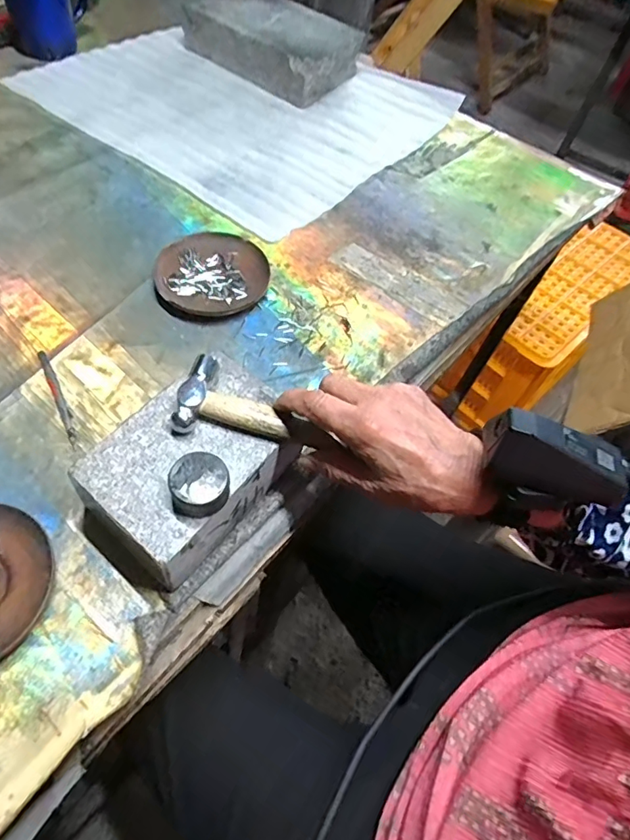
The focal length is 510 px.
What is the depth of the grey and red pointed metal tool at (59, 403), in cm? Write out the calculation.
Opposite edges: (41, 350), (75, 441)
Physical span parallel to the image plane ≈ 8.4 cm
Apparent span = √((75 − 41)² + (441 − 350)²) = 97 px
Distance from the camera = focal length × physical span / apparent span = 510 × 8.4 / 97 = 44.2 cm
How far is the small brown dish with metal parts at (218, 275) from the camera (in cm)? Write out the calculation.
Opposite edges: (152, 275), (270, 275)
Physical span parallel to the image plane ≈ 12.1 cm
Apparent span = 270 − 152 = 118 px
Distance from the camera = focal length × physical span / apparent span = 510 × 12.1 / 118 = 52.3 cm
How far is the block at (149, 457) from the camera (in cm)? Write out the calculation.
Opposite edges: (115, 538), (272, 392)
Physical span parallel to the image plane ≈ 16.0 cm
Apparent span = √((272 − 115)² + (538 − 392)²) = 214 px
Distance from the camera = focal length × physical span / apparent span = 510 × 16.0 / 214 = 38.1 cm
